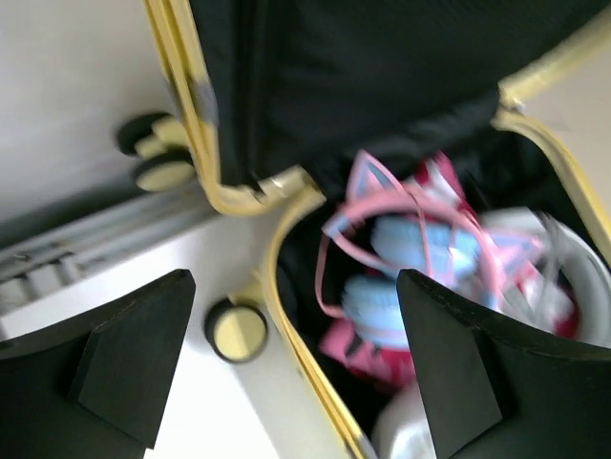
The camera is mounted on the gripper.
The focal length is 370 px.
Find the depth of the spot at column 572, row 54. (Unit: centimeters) That's 37.7 centimeters.
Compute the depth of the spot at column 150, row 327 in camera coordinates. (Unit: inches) 4.4 inches, roughly.
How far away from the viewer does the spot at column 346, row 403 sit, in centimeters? That's 38.2 centimeters.
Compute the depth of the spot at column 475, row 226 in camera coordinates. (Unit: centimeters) Around 31.4 centimeters.
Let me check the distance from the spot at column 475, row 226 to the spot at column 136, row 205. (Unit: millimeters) They're about 323 millimeters apart.
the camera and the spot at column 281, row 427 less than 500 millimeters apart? yes
